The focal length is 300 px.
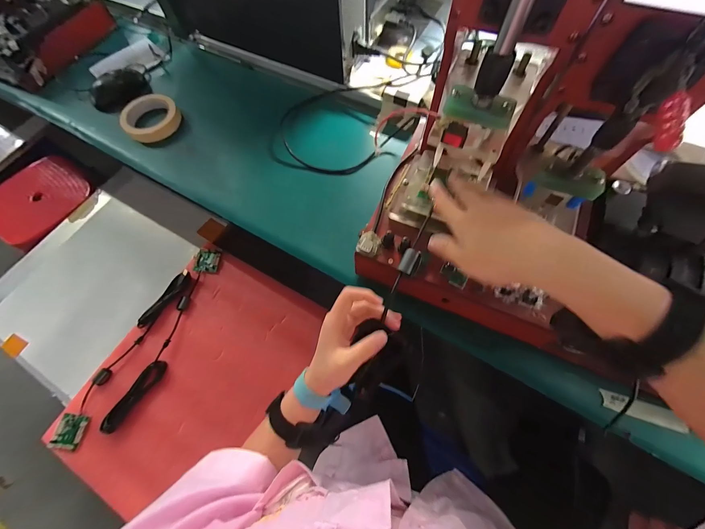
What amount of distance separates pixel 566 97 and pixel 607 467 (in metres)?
1.001

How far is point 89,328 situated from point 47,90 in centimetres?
53.1

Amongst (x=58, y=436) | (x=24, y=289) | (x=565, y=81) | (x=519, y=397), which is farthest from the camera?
(x=519, y=397)

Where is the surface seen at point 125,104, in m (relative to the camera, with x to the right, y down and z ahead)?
(-0.423, -0.298, 0.555)

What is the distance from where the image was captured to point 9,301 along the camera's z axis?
688 millimetres

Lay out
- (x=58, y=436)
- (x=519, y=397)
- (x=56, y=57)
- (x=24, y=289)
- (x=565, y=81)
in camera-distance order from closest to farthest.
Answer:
(x=565, y=81) < (x=58, y=436) < (x=56, y=57) < (x=24, y=289) < (x=519, y=397)

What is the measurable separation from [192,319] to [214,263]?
13.2 cm

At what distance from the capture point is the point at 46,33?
601 mm

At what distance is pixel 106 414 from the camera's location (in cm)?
57.6

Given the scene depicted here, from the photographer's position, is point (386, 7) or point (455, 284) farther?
point (386, 7)

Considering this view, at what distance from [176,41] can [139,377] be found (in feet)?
2.356

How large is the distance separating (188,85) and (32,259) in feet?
1.851

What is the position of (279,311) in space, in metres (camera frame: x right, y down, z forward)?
(-0.161, 0.103, 0.656)

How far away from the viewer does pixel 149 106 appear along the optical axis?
1.853 ft

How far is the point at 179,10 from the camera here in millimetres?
601

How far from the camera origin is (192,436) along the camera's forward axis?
1.889ft

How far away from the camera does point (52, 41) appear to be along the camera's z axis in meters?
0.609

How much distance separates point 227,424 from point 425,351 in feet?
2.314

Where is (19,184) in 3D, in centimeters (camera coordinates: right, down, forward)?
(-88.9, -21.3, 79.7)

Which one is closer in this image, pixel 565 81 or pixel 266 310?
pixel 565 81

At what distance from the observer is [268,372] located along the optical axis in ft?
2.054

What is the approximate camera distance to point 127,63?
0.619 metres
